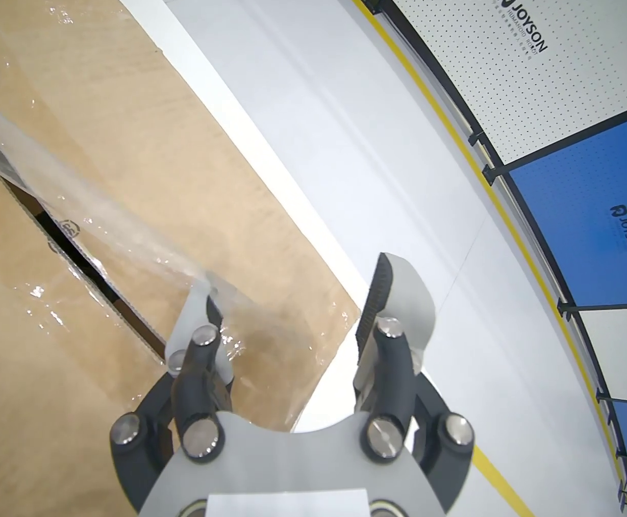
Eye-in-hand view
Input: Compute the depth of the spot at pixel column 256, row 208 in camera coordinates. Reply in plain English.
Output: From the viewpoint of this photo, the spot at pixel column 256, row 208 is 17.3 centimeters away.
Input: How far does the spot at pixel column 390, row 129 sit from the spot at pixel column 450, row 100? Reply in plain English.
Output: The distance from the spot at pixel column 450, row 100 to the spot at pixel column 390, row 129 is 67.2 centimeters.
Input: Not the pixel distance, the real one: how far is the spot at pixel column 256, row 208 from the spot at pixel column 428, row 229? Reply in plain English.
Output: The straight-line distance between the spot at pixel column 256, row 208 and the spot at pixel column 428, row 229 is 136.5 centimeters.
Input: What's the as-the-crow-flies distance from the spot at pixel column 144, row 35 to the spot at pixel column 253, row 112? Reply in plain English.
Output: The estimated distance from the spot at pixel column 253, row 112 to the spot at pixel column 144, row 35 is 99.7 centimeters.
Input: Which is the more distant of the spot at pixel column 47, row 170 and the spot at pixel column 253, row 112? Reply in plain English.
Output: Looking at the spot at pixel column 47, row 170 and the spot at pixel column 253, row 112, the one further back is the spot at pixel column 253, row 112.
